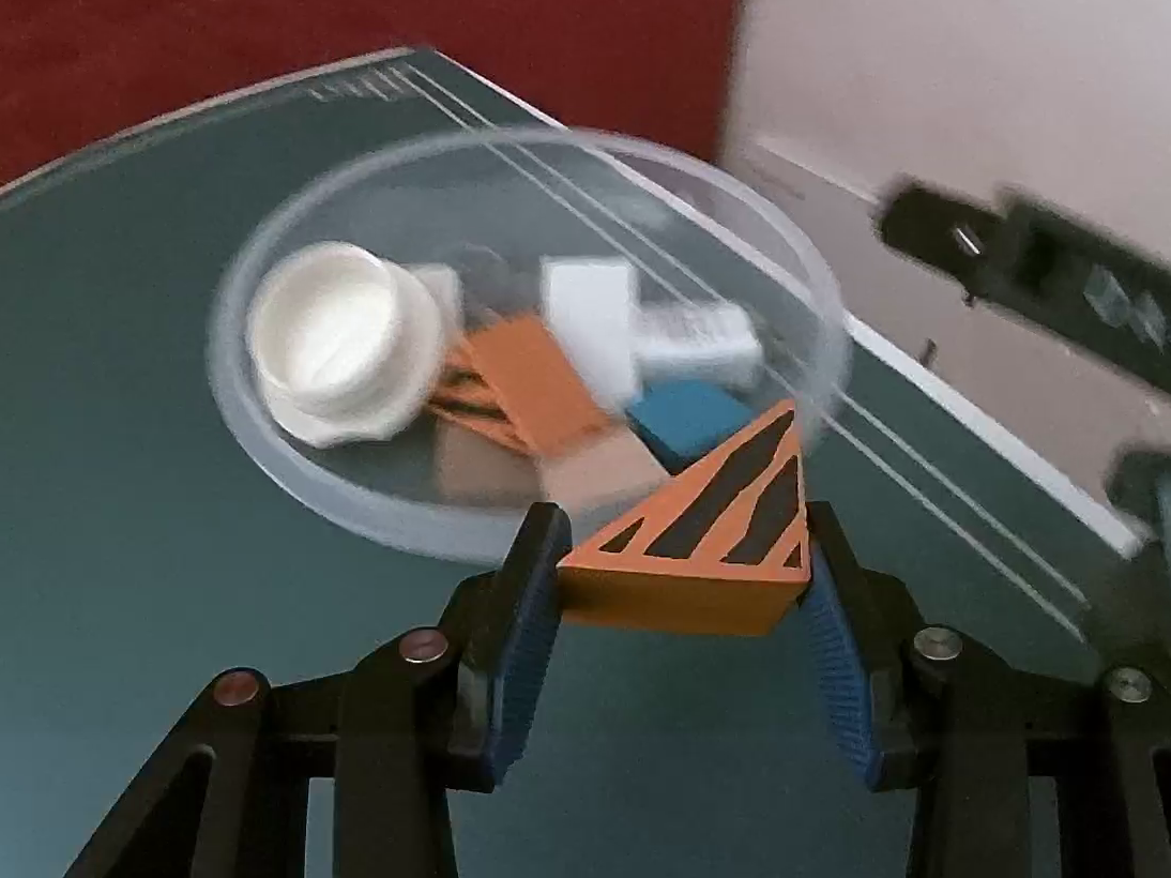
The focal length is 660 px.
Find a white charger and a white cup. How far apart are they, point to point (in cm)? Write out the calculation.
White charger: at (683, 332), depth ≈ 24.6 cm
White cup: at (333, 339), depth ≈ 20.5 cm
Offset across the image ≈ 12.1 cm
Depth offset = 24.6 - 20.5 = 4.1 cm
Straight-line distance = √(offset across the image² + depth offset²) = √(12.1² + 4.1²) = 12.8 cm
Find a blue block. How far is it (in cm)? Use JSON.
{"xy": [689, 420], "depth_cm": 21.9}
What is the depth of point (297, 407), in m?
0.194
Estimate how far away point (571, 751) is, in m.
0.172
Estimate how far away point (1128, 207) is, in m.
0.613
